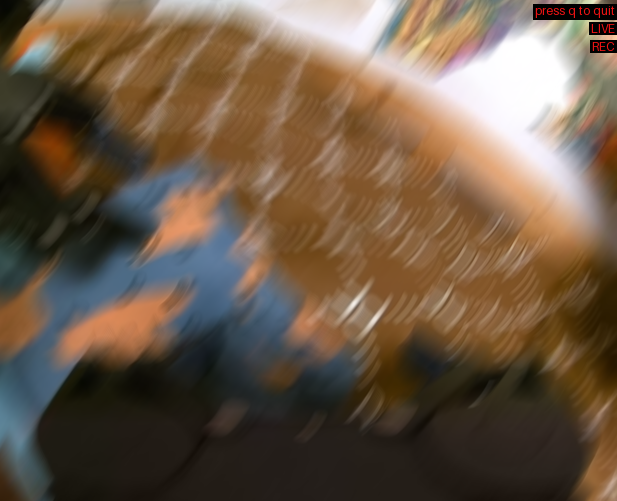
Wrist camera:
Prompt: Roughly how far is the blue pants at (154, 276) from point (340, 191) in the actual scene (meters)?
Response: 0.223 m

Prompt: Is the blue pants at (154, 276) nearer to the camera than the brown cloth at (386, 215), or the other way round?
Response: The blue pants

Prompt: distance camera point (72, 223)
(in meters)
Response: 0.107 m

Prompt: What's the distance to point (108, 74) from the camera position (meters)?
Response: 0.229 m

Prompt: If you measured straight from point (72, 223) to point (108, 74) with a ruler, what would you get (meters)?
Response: 0.282 m

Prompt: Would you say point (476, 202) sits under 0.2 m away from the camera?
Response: No

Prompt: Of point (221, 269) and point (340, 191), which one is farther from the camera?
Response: Point (340, 191)

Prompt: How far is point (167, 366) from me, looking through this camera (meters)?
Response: 0.076 m

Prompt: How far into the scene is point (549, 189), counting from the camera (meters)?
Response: 0.318 m

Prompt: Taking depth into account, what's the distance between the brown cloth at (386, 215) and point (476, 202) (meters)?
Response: 0.150 m

